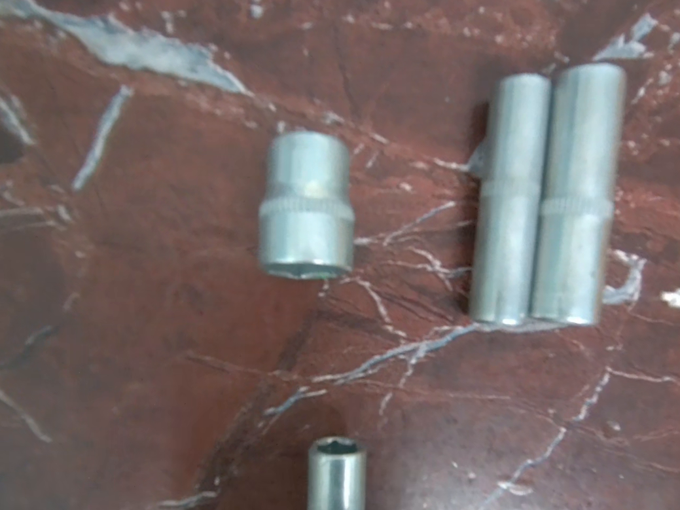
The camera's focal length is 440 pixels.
Prompt: False or true: from the camera, it is false that the thin socket near x=590, y=95 is left of the slim silver metal socket near x=336, y=455?
Response: true

Prompt: Looking from the camera, should the label 'the slim silver metal socket near x=336, y=455 is on the right of the thin socket near x=590, y=95' be rejected?
Response: yes

Prompt: If y counts upward from the bottom of the image, does min(y of the short socket near x=306, y=209, y of the slim silver metal socket near x=336, y=455) equal the y of the short socket near x=306, y=209?
Response: no

